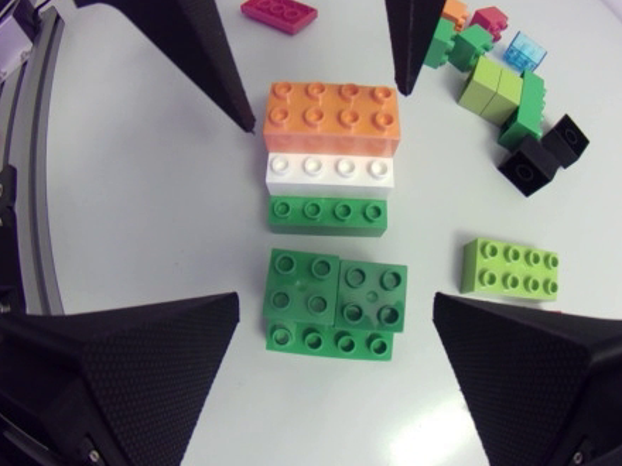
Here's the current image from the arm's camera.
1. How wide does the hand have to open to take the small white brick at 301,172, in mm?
It's about 21 millimetres across.
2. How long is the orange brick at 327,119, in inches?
Somewhere around 2 inches.
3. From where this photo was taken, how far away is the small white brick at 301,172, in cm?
Maybe 15 centimetres.
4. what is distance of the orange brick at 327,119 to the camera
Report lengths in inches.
Around 6 inches.
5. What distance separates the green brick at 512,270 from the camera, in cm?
Estimated at 17 centimetres.
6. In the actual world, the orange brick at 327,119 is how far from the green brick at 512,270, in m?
Straight line: 0.13 metres.
